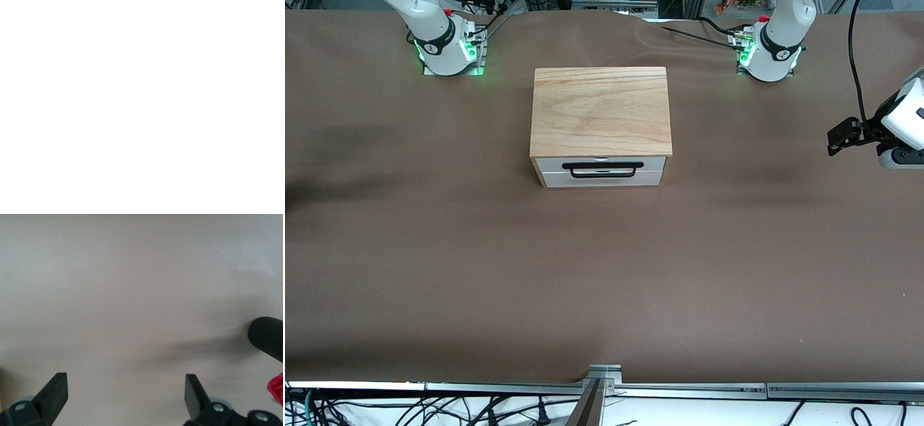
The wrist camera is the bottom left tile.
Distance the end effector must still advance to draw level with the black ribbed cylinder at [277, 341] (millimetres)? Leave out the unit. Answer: 278
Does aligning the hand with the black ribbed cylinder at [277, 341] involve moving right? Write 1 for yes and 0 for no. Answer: 1
